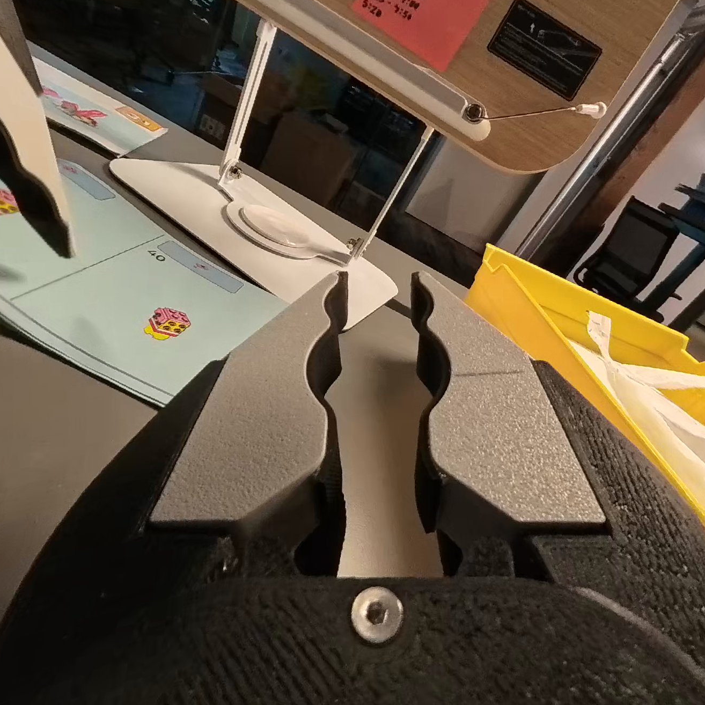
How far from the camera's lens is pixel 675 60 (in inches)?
132.71

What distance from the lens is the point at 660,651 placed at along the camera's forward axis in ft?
0.160

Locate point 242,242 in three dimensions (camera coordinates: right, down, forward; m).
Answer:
(-0.083, -0.088, 0.335)

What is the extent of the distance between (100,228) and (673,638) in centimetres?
29.2

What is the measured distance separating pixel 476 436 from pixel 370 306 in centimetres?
28.8

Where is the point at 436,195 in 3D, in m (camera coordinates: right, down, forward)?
(0.795, -1.487, 3.844)

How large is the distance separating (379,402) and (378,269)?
20.1 centimetres

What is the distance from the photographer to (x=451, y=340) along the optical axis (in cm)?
10.0

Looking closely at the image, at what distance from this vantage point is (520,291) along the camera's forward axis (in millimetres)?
243

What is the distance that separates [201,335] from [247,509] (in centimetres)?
18.2

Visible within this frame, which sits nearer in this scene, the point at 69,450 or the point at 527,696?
the point at 527,696

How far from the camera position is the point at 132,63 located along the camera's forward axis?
3.206 metres

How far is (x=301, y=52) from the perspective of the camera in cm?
399.1

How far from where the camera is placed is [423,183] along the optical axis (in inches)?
148.89

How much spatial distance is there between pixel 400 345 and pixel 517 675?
0.970 feet

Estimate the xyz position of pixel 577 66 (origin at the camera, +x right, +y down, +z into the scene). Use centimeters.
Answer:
(15.6, -19.9, 27.1)

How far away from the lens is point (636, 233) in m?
2.569

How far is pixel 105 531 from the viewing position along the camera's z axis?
0.068 m

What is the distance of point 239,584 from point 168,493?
0.022 meters
